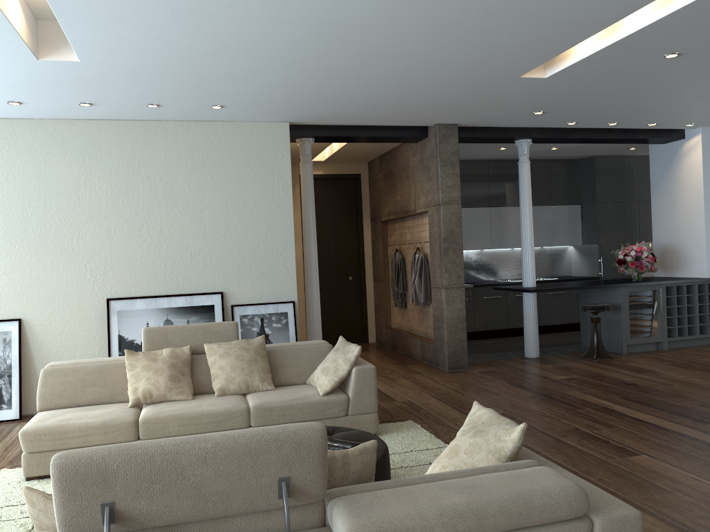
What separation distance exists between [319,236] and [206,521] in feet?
27.1

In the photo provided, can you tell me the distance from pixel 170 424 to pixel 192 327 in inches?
38.6

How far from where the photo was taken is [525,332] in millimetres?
8214

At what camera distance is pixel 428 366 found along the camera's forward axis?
26.0 ft

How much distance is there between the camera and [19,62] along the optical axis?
453 cm

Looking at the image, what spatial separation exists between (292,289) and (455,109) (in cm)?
266

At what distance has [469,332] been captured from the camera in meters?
9.96

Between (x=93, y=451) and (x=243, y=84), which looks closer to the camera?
(x=93, y=451)

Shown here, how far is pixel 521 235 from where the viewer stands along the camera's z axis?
323 inches

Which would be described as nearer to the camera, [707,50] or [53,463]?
[53,463]

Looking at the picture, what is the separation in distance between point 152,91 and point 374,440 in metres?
4.37

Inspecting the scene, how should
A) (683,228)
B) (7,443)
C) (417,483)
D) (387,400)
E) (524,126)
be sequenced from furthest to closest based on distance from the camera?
(683,228)
(524,126)
(387,400)
(7,443)
(417,483)

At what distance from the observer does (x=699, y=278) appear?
8356 millimetres

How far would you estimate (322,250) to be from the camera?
10.1 meters

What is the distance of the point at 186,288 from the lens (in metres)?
6.60

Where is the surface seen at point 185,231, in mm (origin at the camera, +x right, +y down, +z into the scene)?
(-1818, -376, 6596)

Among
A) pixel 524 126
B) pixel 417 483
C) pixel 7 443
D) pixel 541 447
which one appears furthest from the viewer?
pixel 524 126

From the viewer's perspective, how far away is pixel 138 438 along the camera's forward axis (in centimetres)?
442

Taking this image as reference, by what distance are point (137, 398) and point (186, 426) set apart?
513 millimetres

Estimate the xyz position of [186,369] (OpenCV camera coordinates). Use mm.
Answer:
(-1360, 838, 4973)

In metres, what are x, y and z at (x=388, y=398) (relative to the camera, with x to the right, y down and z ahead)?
(0.34, 1.34, 6.23)

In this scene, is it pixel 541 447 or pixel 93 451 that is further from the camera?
pixel 541 447

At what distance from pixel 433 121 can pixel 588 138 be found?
2.47m
